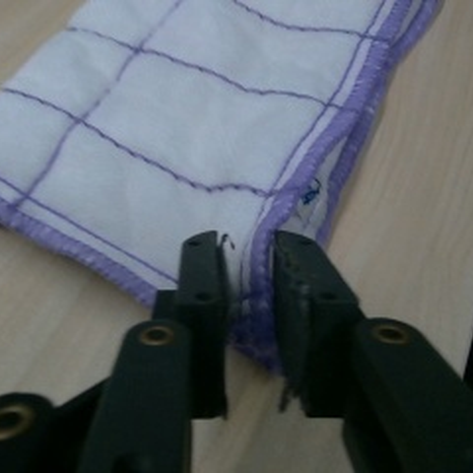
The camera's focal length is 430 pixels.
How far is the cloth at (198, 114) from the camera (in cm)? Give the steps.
True size: about 12.9 cm
Endpoints: (44, 44), (346, 181)
Size in pixels = sqrt((346 - 44)^2 + (181 - 44)^2) = 332 px
Depth = focal length * true size / size in pixels = 430 * 12.9 / 332 = 16.7 cm
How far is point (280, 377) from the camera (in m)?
0.11
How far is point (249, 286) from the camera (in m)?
0.10
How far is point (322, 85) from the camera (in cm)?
15.7
